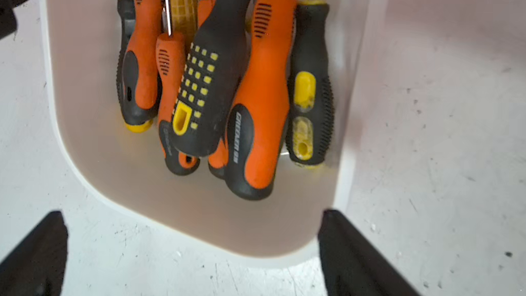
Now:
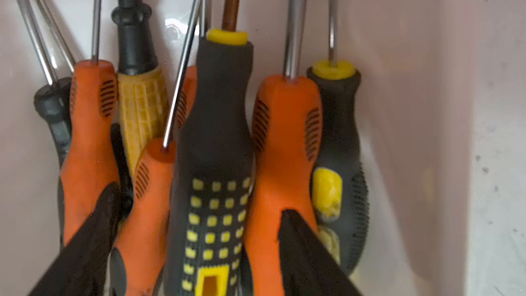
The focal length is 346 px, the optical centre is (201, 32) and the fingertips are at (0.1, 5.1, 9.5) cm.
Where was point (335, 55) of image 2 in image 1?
out of view
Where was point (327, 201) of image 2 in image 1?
[305, 96]
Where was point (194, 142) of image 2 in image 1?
[206, 28]
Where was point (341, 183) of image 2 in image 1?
[315, 82]
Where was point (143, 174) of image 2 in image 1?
[166, 58]
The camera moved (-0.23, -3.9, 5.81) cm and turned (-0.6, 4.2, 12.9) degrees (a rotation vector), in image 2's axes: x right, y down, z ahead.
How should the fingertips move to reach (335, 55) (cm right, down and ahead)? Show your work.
Same point in image 1: out of view, so can't triangulate
Depth by eye ≈ 14.6 cm
Right of the camera = (x - centre x) * depth / focal length = (335 - 201) * 14.6 / 346 = 5.7 cm
Down from the camera = (y - centre y) * depth / focal length = (55 - 32) * 14.6 / 346 = 1.0 cm
Offset = (right, down, depth) - fingertips = (5.7, 1.0, 14.6) - (0.1, 5.1, 9.5) = (5.6, -4.1, 5.1) cm
Is that point where the fingertips would close? no
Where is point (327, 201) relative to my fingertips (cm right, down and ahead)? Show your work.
Same point in image 1: (305, 96)
Lens distortion: small
With the camera's turn undone = (305, 96) rotated by (0.6, -4.2, -12.9) degrees = (289, 70)
Parallax in y = 70 - 201 = -131 px
Pixels from centre = 70 - 32 = 38 px
Depth = (focal length * move down - pixels from centre * move ahead) / parallax = (346 * (-3.9) - 38 * 5.81) / (-131) = (-1349.4 - 220.78) / (-131) = -1570.18 / (-131) = 12.0 cm
Right of the camera ≈ 4.4 cm
Down from the camera ≈ 5.5 cm
Offset = (right, down, depth) - fingertips = (4.4, 5.5, 12.0) - (0.1, 5.1, 9.5) = (4.3, 0.4, 2.5) cm
Is that point where the fingertips would close? no
